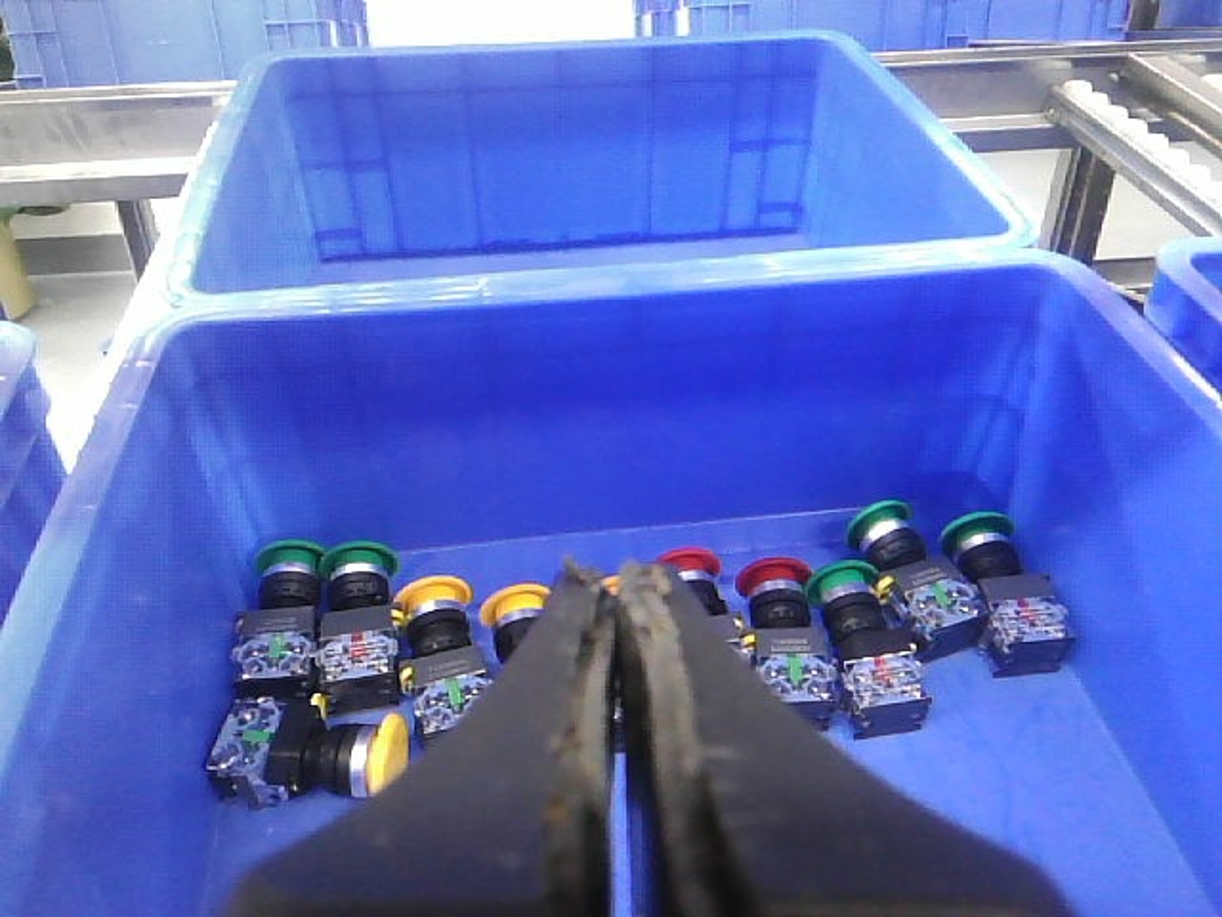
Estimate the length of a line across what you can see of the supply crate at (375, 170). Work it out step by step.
Physical span: about 43.1 cm
Edge pixels: (192, 185), (958, 140)
Span in pixels = sqrt((958 - 192)^2 + (185 - 140)^2) = 767 px
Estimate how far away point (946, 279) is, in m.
0.443
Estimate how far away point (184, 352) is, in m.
0.401
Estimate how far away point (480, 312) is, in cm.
41.8
